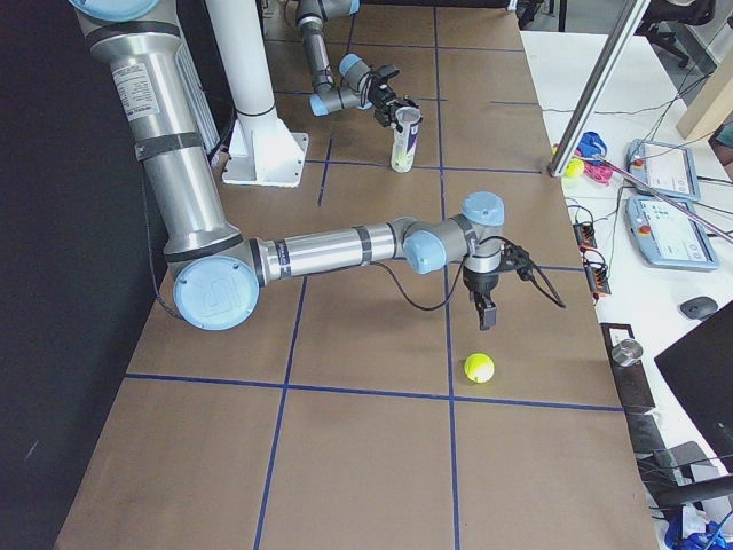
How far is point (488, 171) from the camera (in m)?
1.459
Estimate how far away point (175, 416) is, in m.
0.979
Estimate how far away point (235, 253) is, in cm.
62.4
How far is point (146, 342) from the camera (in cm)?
108.6
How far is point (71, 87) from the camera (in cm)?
87.5
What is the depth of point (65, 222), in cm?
90.0
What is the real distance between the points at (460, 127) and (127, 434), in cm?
142.2
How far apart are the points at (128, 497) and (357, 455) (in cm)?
48.7
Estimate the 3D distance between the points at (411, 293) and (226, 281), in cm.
65.1
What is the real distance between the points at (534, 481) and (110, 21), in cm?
108.2
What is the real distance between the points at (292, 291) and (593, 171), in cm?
120.1
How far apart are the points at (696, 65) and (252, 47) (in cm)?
387.7
